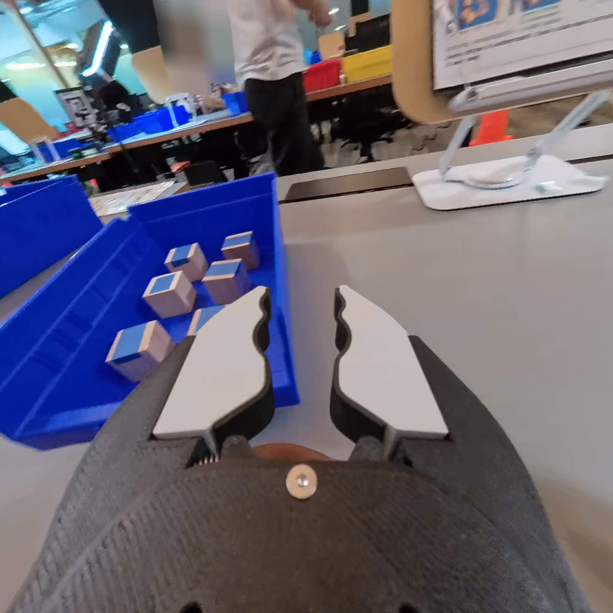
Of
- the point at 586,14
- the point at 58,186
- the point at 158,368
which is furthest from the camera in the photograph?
the point at 58,186

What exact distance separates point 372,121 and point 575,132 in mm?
1618

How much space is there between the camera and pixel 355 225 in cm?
40.7

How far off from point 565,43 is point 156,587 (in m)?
0.474

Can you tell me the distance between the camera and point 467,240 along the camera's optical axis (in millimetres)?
327

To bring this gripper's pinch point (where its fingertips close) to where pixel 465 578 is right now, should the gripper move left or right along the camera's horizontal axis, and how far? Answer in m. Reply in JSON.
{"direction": "right", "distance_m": 0.026}

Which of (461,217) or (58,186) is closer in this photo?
(461,217)

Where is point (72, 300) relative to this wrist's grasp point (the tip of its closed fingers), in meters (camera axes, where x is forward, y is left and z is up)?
(0.104, 0.224, -0.003)

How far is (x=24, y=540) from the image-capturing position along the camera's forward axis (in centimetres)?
17.7

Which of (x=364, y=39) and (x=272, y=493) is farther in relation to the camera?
(x=364, y=39)

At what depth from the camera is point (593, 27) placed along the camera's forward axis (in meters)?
0.253

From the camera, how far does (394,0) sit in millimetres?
278

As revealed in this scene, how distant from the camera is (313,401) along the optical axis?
8.31 inches

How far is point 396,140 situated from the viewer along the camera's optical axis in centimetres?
316.0

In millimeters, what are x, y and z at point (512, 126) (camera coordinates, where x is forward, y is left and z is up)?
(2713, -2177, 1898)

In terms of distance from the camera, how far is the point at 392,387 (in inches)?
2.91

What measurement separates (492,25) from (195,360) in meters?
0.423

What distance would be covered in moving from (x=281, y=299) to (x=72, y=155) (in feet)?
8.500

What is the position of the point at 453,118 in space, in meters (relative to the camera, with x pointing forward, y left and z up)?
(0.304, -0.174, 0.223)

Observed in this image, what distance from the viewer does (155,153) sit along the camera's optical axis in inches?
68.38

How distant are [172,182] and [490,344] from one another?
0.819 m

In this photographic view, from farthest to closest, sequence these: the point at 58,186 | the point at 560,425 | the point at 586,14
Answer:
the point at 58,186 → the point at 586,14 → the point at 560,425

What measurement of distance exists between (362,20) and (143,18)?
13.137 feet

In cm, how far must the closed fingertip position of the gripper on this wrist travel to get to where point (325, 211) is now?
36.5

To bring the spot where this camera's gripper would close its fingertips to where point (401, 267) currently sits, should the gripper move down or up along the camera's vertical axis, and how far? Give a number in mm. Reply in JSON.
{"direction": "up", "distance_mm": 38}

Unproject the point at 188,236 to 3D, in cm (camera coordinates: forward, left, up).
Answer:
(38.9, 17.8, 10.6)

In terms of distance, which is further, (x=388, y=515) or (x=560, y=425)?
(x=560, y=425)
